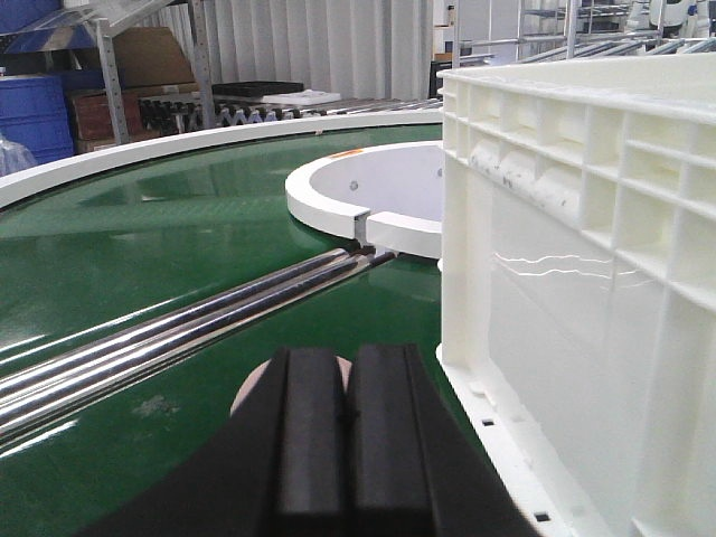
Question: The spot at pixel (324, 246) and the spot at pixel (680, 220): which of them is farther from the lens? Reply in plain English.
Answer: The spot at pixel (324, 246) is deeper.

Question: Estimate the distance that separates the spot at pixel (298, 432) and the spot at pixel (350, 262). Reply in plain English.
Answer: About 559 millimetres apart.

Question: What's the camera's distance to the spot at pixel (150, 512)? Reply in plain English.
Answer: Roughly 66 millimetres.

Question: Taking the spot at pixel (298, 432) as the reference, how far behind it is the spot at pixel (179, 402) in depth? Reply in plain English.
Answer: Looks like 322 millimetres.

